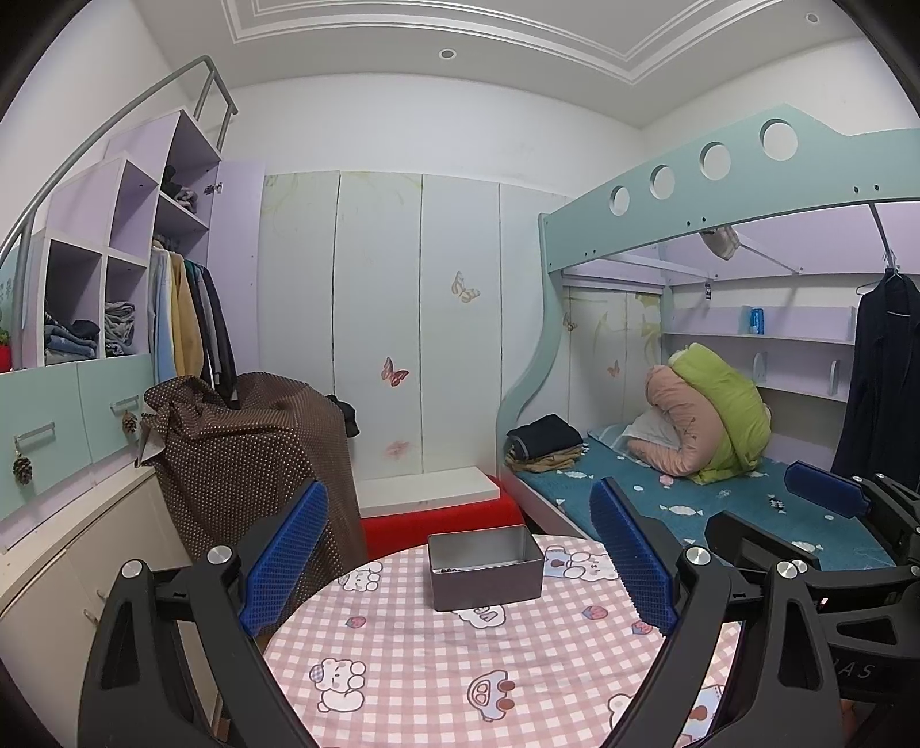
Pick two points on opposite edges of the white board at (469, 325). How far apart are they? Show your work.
Real size ~ 39.1 cm
Opposite edges: (421, 325), (500, 325)
Apparent size = 500 - 421 = 79 px
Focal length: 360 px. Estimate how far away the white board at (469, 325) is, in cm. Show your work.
Distance from the camera = focal length * real size / apparent size = 360 * 39.1 / 79 = 178.2 cm
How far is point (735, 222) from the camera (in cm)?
67.2
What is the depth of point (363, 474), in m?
1.644
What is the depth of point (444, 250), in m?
1.629
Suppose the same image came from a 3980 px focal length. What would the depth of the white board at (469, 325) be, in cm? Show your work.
Distance from the camera = focal length * real size / apparent size = 3980 * 39.1 / 79 = 1969.8 cm
